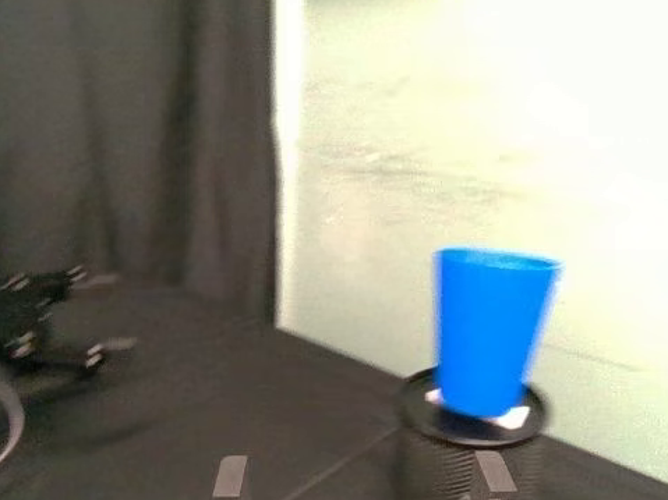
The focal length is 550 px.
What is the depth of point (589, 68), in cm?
63.2
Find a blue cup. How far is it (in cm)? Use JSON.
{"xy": [492, 291], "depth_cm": 25.7}
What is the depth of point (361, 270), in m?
0.941
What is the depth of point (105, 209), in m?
0.843
